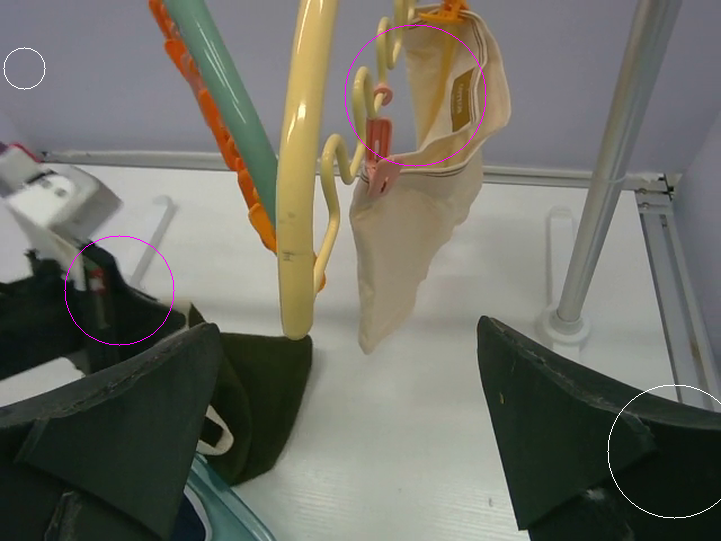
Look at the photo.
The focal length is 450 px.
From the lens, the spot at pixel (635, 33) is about 26 centimeters away.
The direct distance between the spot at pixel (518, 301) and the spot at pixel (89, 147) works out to 84 centimeters.
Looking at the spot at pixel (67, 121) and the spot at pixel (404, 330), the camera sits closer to the spot at pixel (404, 330).
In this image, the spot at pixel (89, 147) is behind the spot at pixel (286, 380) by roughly 34 centimeters.
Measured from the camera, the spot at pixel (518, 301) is 57 centimeters away.
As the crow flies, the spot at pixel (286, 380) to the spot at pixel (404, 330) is 16 centimeters.
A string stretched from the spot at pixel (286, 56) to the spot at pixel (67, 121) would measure 48 centimeters.
